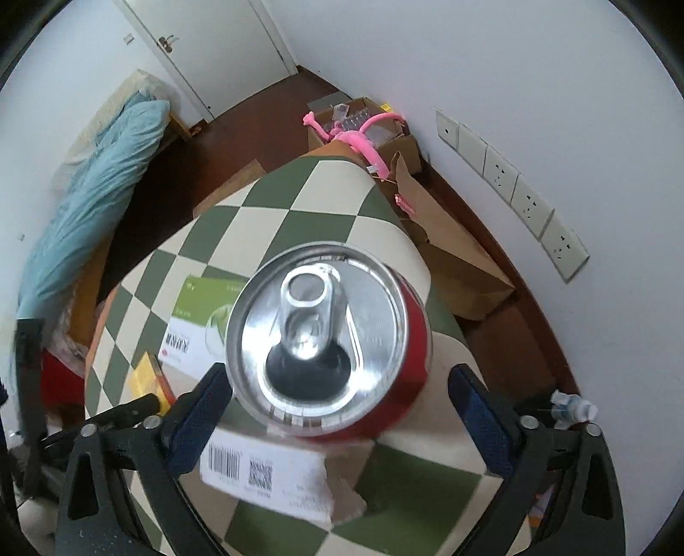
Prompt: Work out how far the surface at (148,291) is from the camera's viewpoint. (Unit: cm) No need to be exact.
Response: 29 cm.

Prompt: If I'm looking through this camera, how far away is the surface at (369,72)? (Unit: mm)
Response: 658 mm.

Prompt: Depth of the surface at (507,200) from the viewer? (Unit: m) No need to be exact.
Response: 0.41 m.

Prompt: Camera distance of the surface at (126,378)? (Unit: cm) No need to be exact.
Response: 25 cm.

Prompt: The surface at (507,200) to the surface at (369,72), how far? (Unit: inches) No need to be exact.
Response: 25 in.

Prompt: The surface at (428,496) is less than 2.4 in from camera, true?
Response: No.

